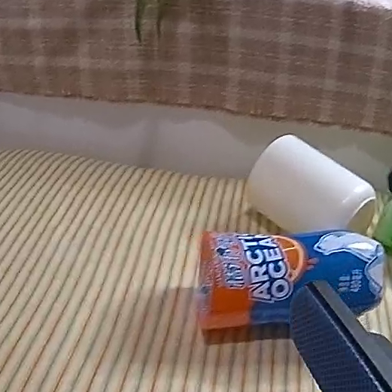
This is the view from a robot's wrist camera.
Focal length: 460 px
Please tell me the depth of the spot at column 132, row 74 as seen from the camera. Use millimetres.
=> 425 millimetres
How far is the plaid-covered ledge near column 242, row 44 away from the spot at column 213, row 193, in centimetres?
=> 14 centimetres
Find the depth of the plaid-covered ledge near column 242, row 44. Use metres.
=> 0.40 metres
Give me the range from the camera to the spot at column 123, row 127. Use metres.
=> 0.46 metres
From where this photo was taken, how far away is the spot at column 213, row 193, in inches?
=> 17 inches
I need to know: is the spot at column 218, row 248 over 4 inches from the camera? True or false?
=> True
